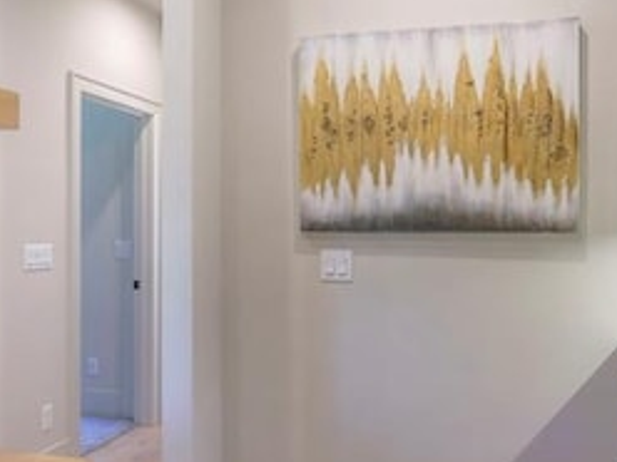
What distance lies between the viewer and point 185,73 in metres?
2.38

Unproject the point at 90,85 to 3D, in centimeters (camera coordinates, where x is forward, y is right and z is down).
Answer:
(364, -119, -79)

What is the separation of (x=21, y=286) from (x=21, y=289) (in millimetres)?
12

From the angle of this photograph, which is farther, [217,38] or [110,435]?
[110,435]

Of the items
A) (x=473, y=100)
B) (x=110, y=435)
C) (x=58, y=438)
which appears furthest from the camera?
(x=110, y=435)

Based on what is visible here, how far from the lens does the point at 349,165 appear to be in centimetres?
249

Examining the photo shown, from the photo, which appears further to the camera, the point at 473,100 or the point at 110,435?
the point at 110,435

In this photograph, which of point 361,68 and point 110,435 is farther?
point 110,435

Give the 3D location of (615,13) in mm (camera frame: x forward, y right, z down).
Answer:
(2322, 1045, -743)

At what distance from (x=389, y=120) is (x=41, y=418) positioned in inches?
87.5

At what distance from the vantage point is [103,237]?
447 cm

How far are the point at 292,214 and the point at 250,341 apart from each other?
1.72 ft

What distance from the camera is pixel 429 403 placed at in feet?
8.09

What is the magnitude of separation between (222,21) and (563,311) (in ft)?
5.51

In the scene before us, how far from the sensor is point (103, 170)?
448 cm

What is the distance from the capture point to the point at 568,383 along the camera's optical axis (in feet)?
7.71

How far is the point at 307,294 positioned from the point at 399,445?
653mm

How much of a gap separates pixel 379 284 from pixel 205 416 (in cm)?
81

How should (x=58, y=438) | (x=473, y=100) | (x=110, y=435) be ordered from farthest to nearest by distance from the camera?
1. (x=110, y=435)
2. (x=58, y=438)
3. (x=473, y=100)

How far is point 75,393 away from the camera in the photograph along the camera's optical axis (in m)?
3.49

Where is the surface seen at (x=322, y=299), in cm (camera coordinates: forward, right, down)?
(257, 5, 26)

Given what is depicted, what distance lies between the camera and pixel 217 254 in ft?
8.60

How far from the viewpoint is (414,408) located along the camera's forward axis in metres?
2.48
